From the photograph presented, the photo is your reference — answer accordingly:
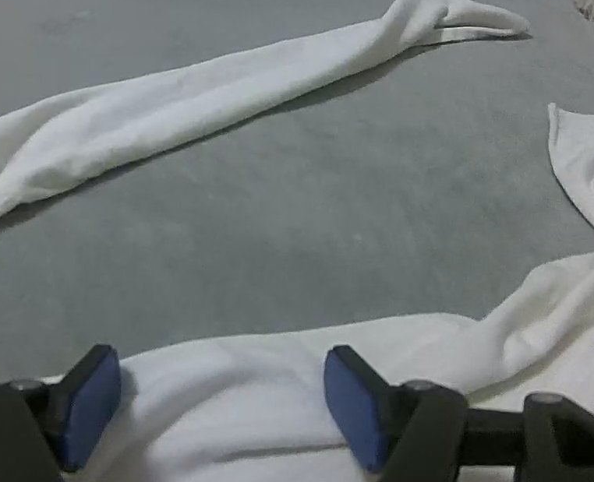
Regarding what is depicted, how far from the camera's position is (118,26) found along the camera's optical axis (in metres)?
0.340

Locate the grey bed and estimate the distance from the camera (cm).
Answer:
(305, 202), 22.2 cm

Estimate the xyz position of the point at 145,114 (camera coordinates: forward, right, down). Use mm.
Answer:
(249, -67, -56)

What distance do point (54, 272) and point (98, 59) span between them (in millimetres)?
167

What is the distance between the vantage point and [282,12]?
358 mm

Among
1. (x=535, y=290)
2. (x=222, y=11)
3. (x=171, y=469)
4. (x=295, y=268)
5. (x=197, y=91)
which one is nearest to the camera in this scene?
(x=171, y=469)

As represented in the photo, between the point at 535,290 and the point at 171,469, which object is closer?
the point at 171,469

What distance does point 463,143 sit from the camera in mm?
257

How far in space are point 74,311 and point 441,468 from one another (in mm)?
139

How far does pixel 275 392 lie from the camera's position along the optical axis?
16.1 cm

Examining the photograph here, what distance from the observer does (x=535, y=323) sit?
171mm

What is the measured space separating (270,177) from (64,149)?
0.280 ft

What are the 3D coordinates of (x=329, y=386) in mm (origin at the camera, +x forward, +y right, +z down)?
(142, 8, 36)

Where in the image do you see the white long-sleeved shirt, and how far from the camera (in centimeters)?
(86,148), 22.7 centimeters

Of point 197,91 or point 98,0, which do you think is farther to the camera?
point 98,0

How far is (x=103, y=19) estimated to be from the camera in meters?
0.347

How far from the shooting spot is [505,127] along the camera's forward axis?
270 mm

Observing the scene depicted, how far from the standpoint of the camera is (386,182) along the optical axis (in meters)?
0.234
